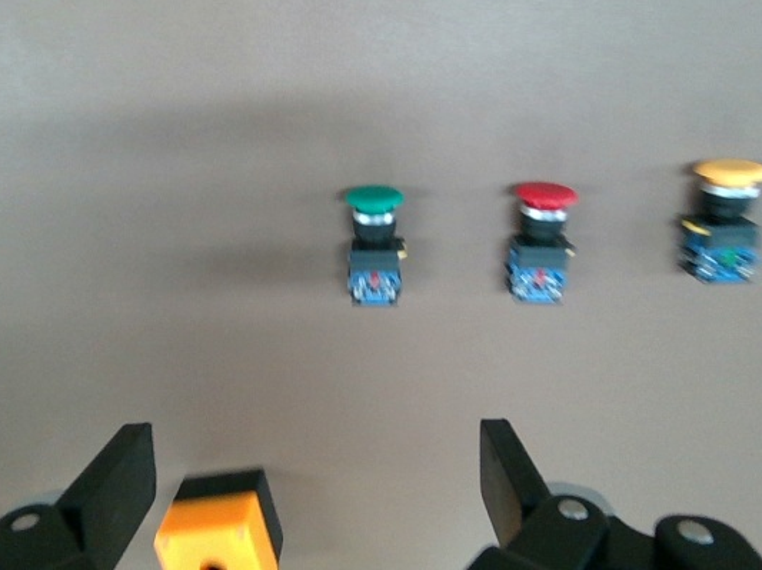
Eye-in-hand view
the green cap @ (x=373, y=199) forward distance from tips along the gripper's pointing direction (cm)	21
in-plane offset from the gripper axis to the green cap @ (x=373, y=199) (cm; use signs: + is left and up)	[-3, 6]
